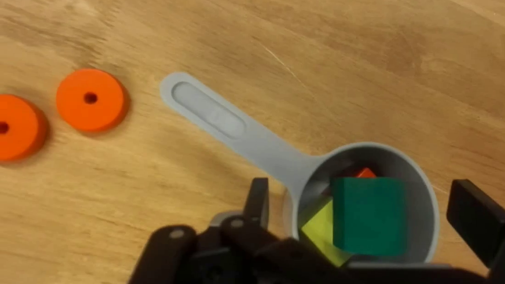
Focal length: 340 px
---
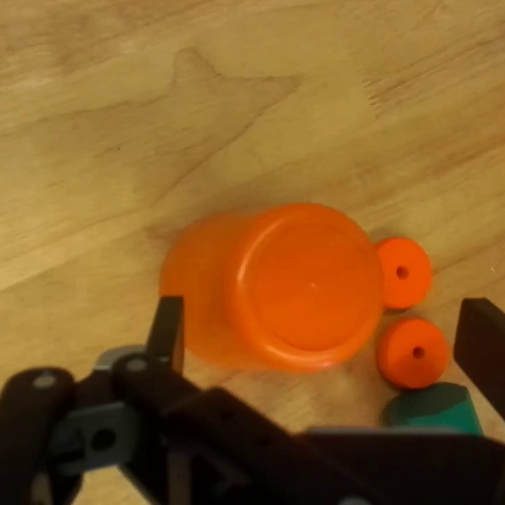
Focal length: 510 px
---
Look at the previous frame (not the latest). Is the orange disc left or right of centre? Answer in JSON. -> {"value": "left"}
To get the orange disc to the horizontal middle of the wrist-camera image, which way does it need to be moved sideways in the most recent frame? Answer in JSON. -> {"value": "left"}
